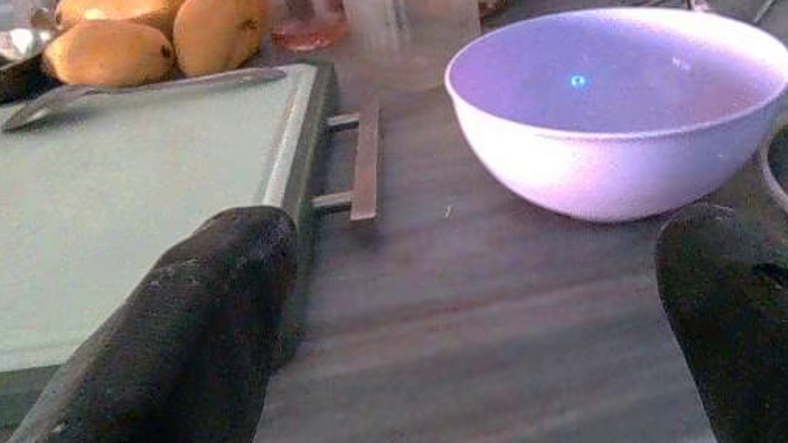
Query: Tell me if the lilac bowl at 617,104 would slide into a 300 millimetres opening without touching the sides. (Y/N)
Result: Y
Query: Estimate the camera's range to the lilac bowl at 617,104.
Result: About 306 millimetres
